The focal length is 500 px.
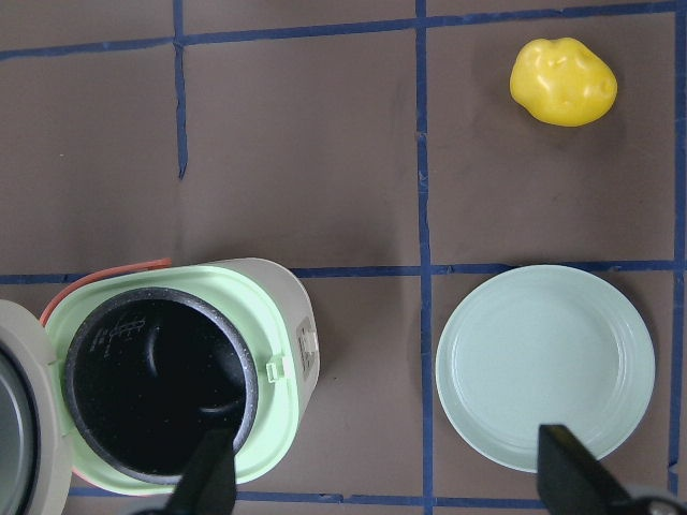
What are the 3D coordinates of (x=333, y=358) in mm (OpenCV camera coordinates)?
(-13, 104, 512)

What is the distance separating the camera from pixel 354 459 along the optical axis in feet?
1.696

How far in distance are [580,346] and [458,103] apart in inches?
10.26

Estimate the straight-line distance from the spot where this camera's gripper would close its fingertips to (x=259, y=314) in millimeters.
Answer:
193

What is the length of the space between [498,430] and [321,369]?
18.5 cm

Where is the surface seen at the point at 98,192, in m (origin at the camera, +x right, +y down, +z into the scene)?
(-0.262, -0.069, 0.528)

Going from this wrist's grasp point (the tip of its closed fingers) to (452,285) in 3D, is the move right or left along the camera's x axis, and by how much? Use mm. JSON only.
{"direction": "right", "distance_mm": 94}

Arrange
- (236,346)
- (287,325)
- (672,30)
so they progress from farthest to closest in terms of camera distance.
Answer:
(672,30) > (287,325) > (236,346)

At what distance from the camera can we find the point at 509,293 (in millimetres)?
477

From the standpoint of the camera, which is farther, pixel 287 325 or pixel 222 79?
pixel 222 79

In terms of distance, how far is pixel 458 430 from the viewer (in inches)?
18.99

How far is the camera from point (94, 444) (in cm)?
34.9

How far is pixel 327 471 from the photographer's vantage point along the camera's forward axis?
1.709 feet

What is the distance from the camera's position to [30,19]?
0.526 meters

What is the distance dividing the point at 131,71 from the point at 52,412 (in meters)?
0.353

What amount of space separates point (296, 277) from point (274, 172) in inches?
4.31

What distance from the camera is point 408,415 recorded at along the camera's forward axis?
508 millimetres

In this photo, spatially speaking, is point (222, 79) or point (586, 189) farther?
point (222, 79)

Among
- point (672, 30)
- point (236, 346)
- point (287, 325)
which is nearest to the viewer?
point (236, 346)

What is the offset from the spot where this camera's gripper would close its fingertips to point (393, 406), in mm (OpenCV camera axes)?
(37, 94, 348)

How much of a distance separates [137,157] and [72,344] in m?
0.244

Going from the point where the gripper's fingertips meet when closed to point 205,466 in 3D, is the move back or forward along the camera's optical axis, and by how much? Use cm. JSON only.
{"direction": "back", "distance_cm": 3.5}

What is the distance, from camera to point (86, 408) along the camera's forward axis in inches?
13.97

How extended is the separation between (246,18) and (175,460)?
413 millimetres

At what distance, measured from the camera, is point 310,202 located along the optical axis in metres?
0.505

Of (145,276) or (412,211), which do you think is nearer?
(145,276)

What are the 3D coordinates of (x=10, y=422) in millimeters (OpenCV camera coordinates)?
(-210, 103, 311)
